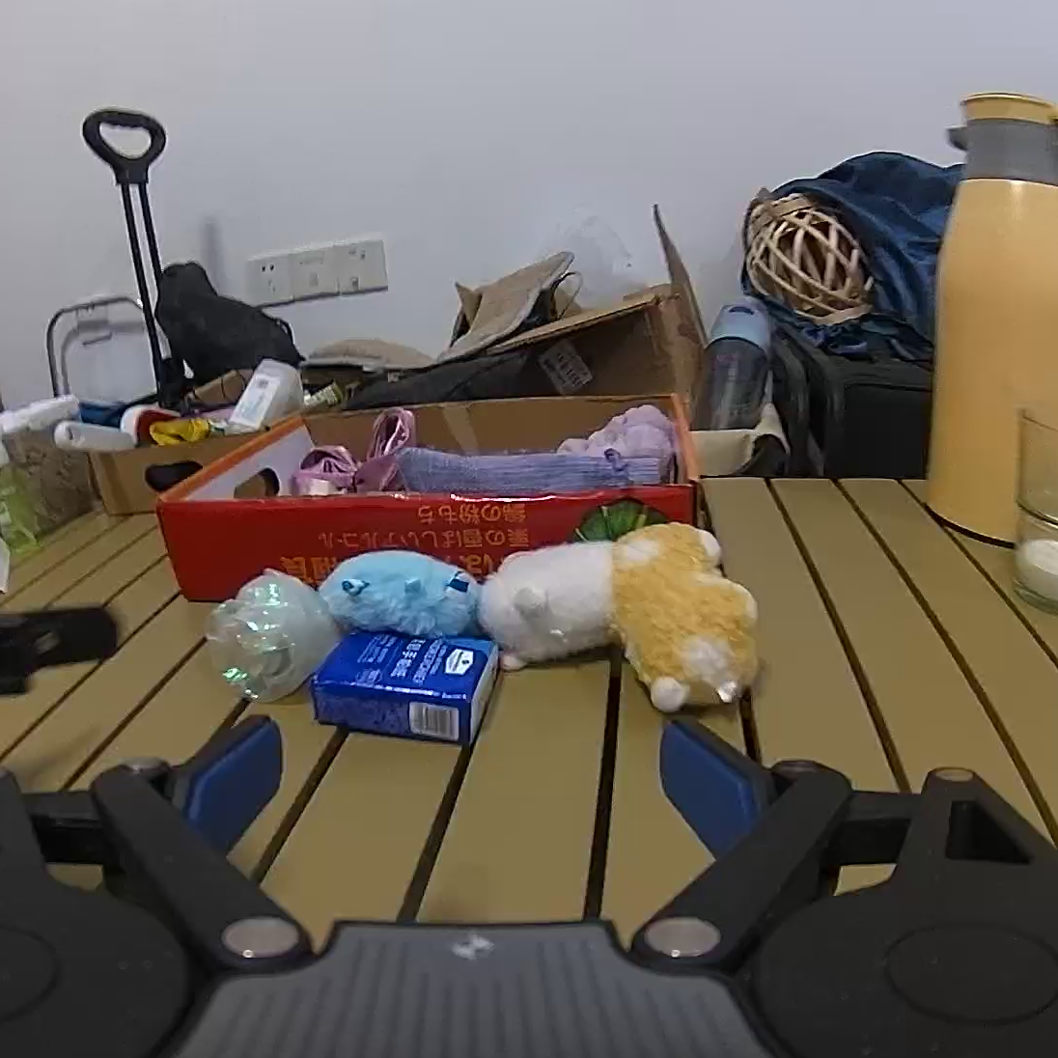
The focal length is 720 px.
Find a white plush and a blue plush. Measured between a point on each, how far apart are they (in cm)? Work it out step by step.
White plush: pixel (545, 603), depth ≈ 32.2 cm
Blue plush: pixel (384, 591), depth ≈ 32.8 cm
Offset across the image ≈ 7.3 cm
Depth offset = 32.8 - 32.2 = 0.6 cm
Total distance = √(offset across the image² + depth offset²) = √(7.3² + 0.6²) = 7.3 cm
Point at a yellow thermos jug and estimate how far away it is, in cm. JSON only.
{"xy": [1028, 312], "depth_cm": 33.1}
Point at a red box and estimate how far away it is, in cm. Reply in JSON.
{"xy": [223, 529], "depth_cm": 41.6}
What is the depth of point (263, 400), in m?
0.61
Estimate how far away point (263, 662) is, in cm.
31.8
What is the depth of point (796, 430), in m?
0.55
